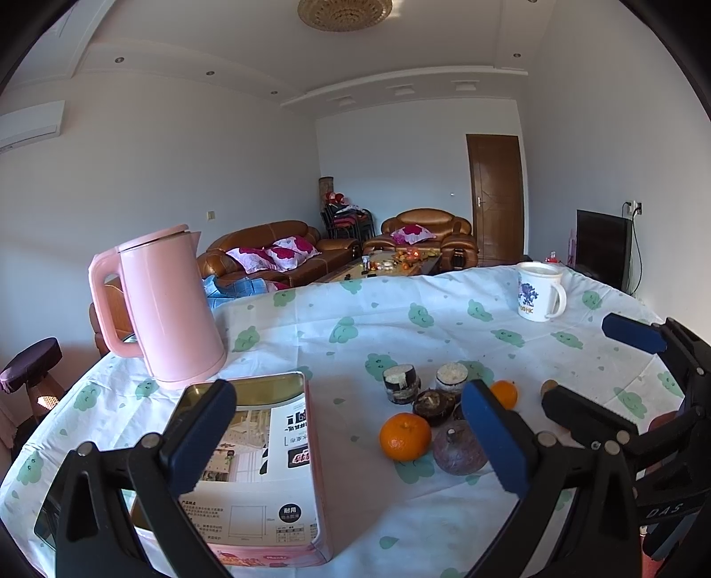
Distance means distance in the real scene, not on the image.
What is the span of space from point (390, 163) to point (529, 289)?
169.42 inches

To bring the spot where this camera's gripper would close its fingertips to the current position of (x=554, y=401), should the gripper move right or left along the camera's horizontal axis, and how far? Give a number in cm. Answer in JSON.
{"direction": "right", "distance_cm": 9.6}

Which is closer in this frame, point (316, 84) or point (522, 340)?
point (522, 340)

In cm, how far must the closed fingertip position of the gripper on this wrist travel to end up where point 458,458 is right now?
12.9

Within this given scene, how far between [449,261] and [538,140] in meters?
2.246

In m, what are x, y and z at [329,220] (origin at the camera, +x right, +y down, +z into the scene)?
(-0.290, -1.339, 4.230)

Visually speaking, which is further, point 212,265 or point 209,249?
point 209,249

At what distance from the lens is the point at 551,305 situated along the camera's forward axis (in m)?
0.400

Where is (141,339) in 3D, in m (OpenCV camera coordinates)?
(-0.309, 0.054, 0.320)

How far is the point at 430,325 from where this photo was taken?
1.532 feet

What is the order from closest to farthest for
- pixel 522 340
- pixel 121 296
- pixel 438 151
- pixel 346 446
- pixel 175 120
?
pixel 346 446, pixel 522 340, pixel 121 296, pixel 175 120, pixel 438 151

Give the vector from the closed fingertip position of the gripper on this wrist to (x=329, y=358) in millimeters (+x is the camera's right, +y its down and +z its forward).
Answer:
(-28, 47, 271)

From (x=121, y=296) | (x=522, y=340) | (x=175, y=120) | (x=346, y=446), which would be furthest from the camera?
(x=175, y=120)

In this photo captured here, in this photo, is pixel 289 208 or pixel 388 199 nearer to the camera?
pixel 289 208

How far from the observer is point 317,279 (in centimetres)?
278.7

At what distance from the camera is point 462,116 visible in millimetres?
3310

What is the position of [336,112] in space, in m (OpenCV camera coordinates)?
(-0.210, -3.403, 3.968)

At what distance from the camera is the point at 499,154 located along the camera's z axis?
3334 millimetres

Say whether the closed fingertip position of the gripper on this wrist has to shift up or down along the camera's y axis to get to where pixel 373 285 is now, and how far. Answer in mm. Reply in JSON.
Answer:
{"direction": "up", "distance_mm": 72}

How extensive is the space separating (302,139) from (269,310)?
4505 millimetres

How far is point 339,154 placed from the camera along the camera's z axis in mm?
4293

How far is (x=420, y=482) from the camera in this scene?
0.189m

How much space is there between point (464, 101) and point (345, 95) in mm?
1921

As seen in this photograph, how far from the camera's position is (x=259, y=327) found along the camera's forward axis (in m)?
0.477

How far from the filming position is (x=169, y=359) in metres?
0.332

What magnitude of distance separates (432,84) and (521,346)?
13.836 ft

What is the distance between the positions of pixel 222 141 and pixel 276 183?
3.604 ft
